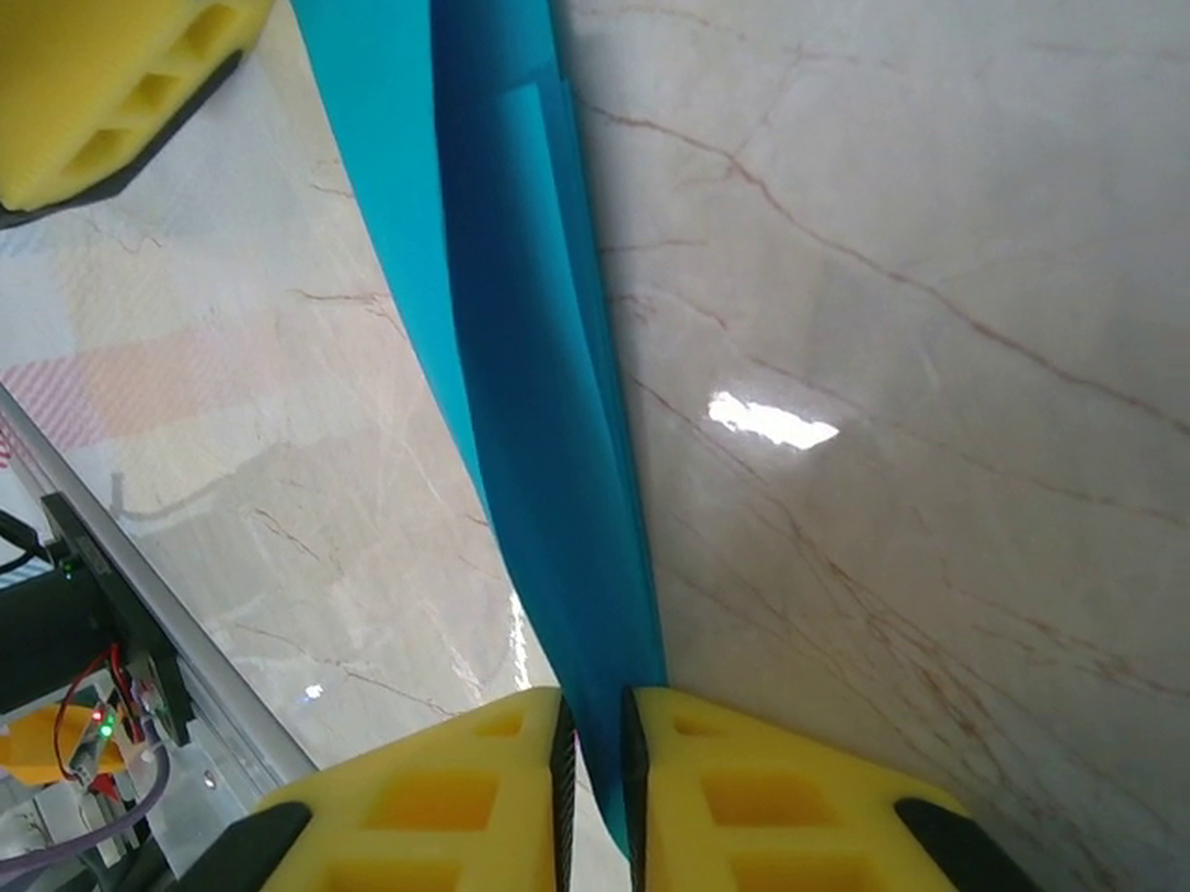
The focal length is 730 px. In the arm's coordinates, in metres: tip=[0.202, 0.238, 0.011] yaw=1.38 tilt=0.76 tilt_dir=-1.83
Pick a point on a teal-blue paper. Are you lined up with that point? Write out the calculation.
Teal-blue paper: at (449, 103)
Spot straight below the gripper: (597, 723)
Offset right in the image ≈ -0.018 m
Offset up in the image ≈ 0.072 m
Image right, in the arm's axes = (cos(yaw), sin(yaw)) = (cos(1.38), sin(1.38)) = (0.190, 0.982)
Image up, in the arm's axes = (-sin(yaw), cos(yaw)) = (-0.982, 0.190)
Move = offset right · image right + offset up · image up = -0.018 · (0.190, 0.982) + 0.072 · (-0.982, 0.190) = (-0.074, -0.004) m
New position = tip + move = (0.202, 0.238) + (-0.074, -0.004) = (0.128, 0.234) m
Distance to move = √((-0.074)² + (-0.004)²) = 0.074 m
Lined up (within 0.02 m)? 0.074 ≥ 0.02, so no
